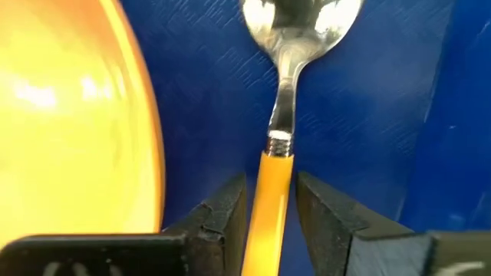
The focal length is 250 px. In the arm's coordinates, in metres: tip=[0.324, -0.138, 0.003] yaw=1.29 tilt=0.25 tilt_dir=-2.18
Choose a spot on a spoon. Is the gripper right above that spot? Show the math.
Spoon: at (288, 92)
Where the gripper would land: (272, 181)
Gap right in the picture ≈ 0.005 m
Gap up in the picture ≈ 0.038 m
Picture right, in the arm's axes = (cos(yaw), sin(yaw)) = (cos(1.29), sin(1.29)) = (0.277, 0.961)
Picture up, in the arm's axes = (-sin(yaw), cos(yaw)) = (-0.961, 0.277)
Move = gap right × picture right + gap up × picture up = 0.005 × (0.277, 0.961) + 0.038 × (-0.961, 0.277) = (-0.035, 0.015) m
Goal = tip + move = (0.324, -0.138) + (-0.035, 0.015) = (0.289, -0.123) m
Distance to move = √((-0.035)² + 0.015²) = 0.038 m
Lined up (within 0.02 m)? 0.038 ≥ 0.02, so no
